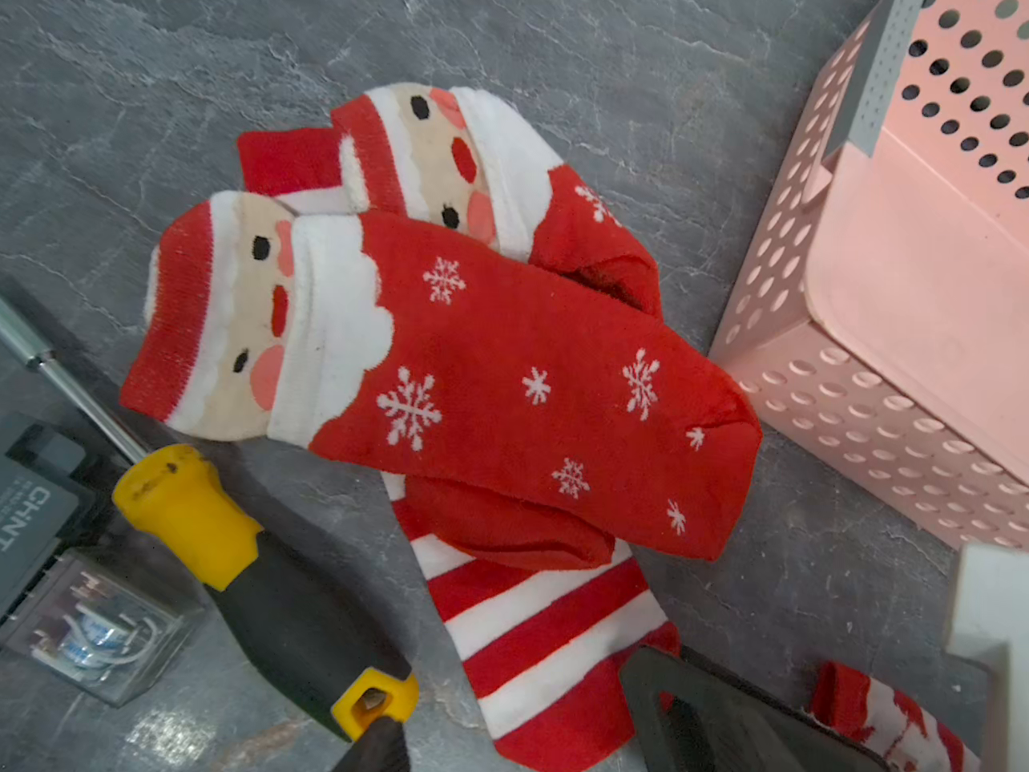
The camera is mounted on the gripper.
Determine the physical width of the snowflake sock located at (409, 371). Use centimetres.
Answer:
7.6 centimetres
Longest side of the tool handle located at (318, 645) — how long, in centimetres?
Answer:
10.2 centimetres
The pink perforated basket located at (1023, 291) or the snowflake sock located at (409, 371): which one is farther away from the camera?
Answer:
the pink perforated basket
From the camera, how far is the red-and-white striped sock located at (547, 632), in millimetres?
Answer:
202 millimetres
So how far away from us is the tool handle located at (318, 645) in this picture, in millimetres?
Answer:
157 millimetres
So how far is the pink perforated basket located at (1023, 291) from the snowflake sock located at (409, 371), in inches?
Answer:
14.2 inches
